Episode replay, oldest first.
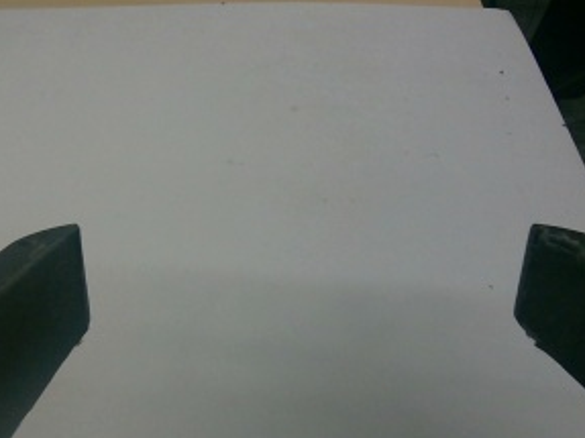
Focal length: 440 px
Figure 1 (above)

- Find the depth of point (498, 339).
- 0.164 metres
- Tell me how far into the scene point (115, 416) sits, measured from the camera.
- 0.146 metres
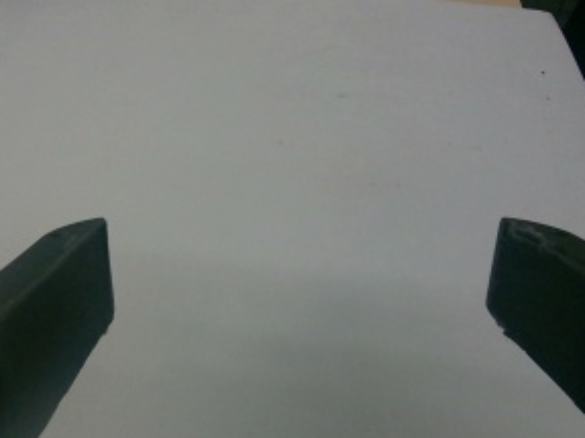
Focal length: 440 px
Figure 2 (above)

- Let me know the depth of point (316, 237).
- 0.196 metres
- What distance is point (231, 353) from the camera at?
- 0.163 metres
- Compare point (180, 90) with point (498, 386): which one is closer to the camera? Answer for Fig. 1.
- point (498, 386)
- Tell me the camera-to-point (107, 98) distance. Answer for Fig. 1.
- 0.257 metres
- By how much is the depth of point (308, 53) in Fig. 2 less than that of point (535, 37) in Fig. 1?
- 0.816 metres
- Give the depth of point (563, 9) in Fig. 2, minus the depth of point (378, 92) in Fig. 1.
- 1.350 metres
